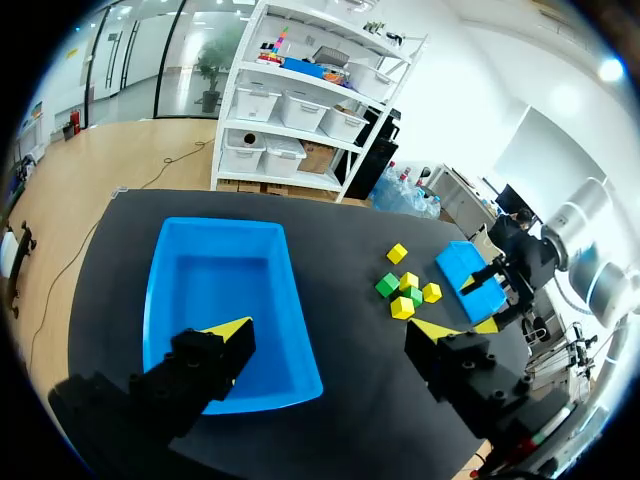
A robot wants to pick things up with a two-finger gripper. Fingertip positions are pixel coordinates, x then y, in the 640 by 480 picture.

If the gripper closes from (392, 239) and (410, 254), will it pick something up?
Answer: No

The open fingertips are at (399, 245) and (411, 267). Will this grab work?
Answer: No

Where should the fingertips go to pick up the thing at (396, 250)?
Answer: [[387, 248], [402, 264]]

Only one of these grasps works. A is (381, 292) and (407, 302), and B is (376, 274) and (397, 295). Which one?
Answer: B

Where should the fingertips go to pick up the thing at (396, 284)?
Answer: [[375, 277], [394, 296]]

